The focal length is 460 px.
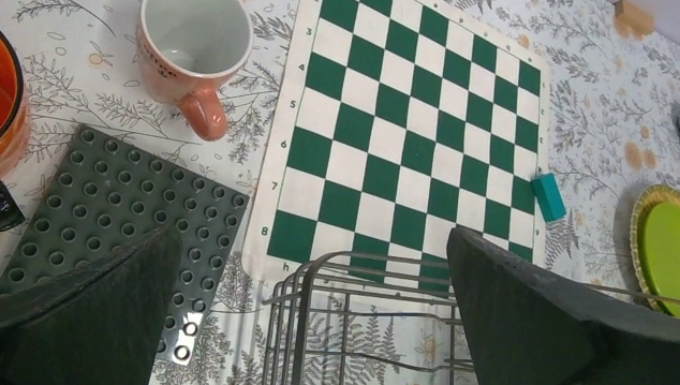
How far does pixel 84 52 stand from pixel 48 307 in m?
0.294

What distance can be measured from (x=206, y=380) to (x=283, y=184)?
0.155 m

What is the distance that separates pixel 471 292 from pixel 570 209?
48.4cm

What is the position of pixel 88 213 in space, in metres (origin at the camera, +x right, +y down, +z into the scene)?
(-0.163, 0.014, 0.290)

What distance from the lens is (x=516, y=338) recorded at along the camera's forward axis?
0.100 m

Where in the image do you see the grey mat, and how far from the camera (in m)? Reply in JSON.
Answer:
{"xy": [129, 202], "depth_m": 0.306}

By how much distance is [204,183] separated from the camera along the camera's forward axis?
1.086ft

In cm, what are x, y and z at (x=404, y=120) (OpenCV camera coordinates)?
(6.2, -7.0, 44.9)

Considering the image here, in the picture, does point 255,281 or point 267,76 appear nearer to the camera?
point 255,281

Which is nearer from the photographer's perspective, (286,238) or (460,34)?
(286,238)

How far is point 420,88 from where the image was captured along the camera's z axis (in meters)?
0.467

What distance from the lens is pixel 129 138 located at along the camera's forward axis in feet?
1.050

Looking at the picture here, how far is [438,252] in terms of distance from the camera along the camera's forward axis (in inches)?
17.38

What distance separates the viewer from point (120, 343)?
10.5 cm

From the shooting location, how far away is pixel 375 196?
0.416m

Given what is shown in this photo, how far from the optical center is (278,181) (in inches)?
14.60

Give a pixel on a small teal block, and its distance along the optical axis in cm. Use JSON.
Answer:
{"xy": [549, 197], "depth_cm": 51.7}

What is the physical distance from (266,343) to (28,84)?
0.245 meters

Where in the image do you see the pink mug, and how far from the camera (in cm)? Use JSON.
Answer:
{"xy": [194, 30], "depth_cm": 32.1}

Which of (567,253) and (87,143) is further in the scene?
(567,253)
